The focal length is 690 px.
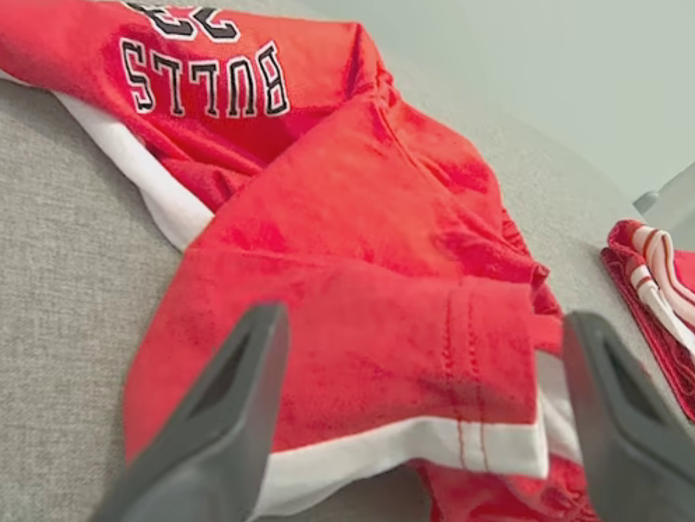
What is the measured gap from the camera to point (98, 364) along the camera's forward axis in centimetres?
18.5

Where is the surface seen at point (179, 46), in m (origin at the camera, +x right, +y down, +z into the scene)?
(-0.053, -0.068, 0.224)

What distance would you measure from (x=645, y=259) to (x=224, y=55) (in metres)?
0.310

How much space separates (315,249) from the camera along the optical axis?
19.8cm

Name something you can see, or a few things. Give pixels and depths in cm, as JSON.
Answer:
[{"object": "garment", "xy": [339, 235], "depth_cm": 20.3}]

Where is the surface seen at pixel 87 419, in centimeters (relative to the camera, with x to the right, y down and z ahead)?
(-6.5, 4.0, 17.5)

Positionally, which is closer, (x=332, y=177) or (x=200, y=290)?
(x=200, y=290)

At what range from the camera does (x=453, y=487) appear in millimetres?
184

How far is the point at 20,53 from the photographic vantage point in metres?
0.206

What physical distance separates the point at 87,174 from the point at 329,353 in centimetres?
11.4

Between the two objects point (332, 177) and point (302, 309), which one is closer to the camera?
point (302, 309)

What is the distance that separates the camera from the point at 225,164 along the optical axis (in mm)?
237

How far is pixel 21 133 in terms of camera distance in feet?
0.706

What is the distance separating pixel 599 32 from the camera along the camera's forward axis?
902 millimetres

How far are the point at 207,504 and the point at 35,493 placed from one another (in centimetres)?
10.3

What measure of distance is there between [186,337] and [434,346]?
0.230ft

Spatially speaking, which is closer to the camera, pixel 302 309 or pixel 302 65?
pixel 302 309

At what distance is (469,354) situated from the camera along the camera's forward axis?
13.9 cm
